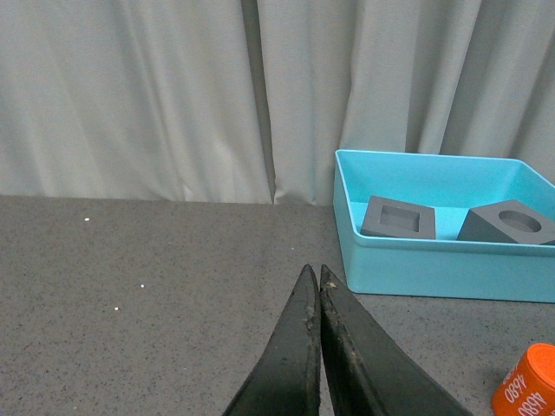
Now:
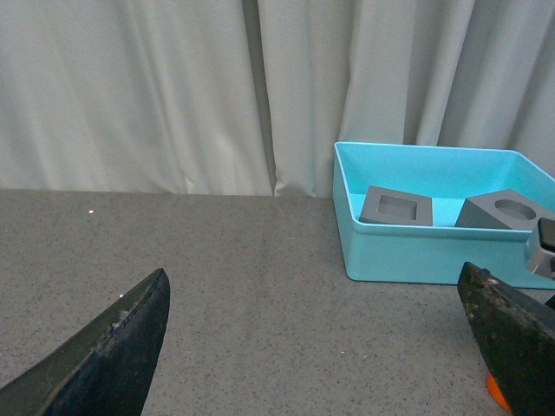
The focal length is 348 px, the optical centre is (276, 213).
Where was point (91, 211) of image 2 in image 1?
[87, 219]
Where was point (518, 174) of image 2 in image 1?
[521, 183]
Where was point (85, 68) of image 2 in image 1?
[81, 74]
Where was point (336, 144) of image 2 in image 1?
[336, 152]
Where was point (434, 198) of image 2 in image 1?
[437, 209]
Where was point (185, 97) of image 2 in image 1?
[183, 104]
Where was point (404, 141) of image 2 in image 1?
[406, 149]
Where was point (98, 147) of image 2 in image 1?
[94, 154]
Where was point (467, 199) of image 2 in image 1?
[471, 210]
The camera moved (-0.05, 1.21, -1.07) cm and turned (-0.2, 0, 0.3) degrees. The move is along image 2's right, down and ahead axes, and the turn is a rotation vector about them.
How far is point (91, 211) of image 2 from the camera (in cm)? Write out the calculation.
In image 1: (87, 219)
Lens distortion: small
Corrected for the turn = (87, 219) rotated by (0.2, 0, -0.3) degrees = (87, 219)
Shift in y = 219 - 211 = 8 px, too small to triangulate
Estimated depth ~ 58.8 cm
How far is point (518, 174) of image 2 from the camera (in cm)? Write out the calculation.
In image 1: (521, 183)
Lens distortion: small
Corrected for the turn = (521, 183) rotated by (0.2, 0, -0.3) degrees = (521, 180)
Shift in y = 180 - 174 = 6 px, too small to triangulate
Estimated depth ~ 59.0 cm
